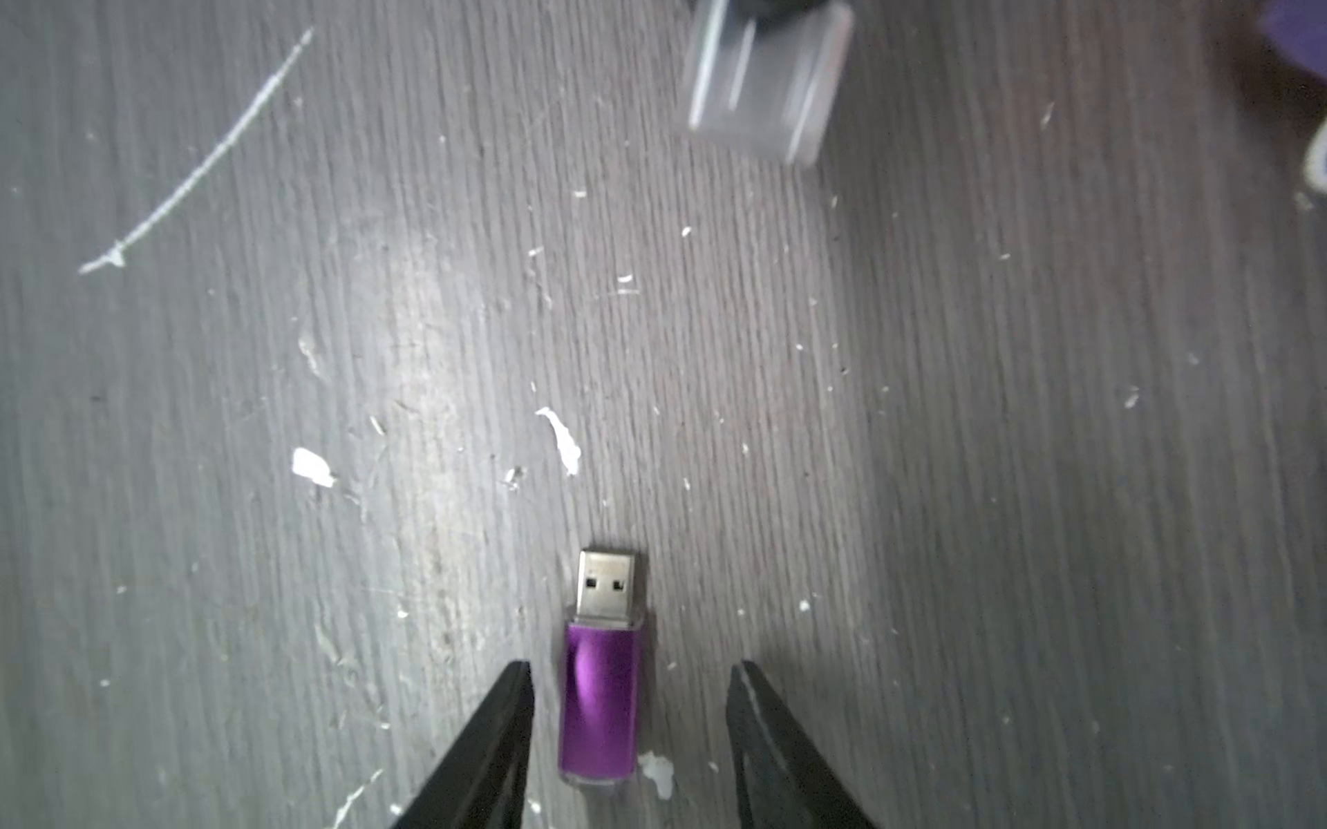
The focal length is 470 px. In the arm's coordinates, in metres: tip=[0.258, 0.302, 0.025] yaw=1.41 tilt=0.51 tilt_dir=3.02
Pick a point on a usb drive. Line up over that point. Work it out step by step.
Usb drive: at (599, 702)
Going straight down, the gripper lands at: (643, 668)
Error right in the picture ~ -0.009 m
Error up in the picture ~ -0.006 m
Picture right, in the arm's axes = (cos(yaw), sin(yaw)) = (cos(1.41), sin(1.41)) = (0.160, 0.987)
Picture up, in the arm's axes = (-sin(yaw), cos(yaw)) = (-0.987, 0.160)
Move = error right * picture right + error up * picture up = -0.009 * (0.160, 0.987) + (-0.006) * (-0.987, 0.160) = (0.004, -0.010) m
Goal = tip + move = (0.258, 0.302) + (0.004, -0.010) = (0.262, 0.292) m
Distance to move = sqrt(0.004**2 + (-0.010)**2) = 0.011 m
Already lined up (within 0.02 m)? 0.011 < 0.02, so yes
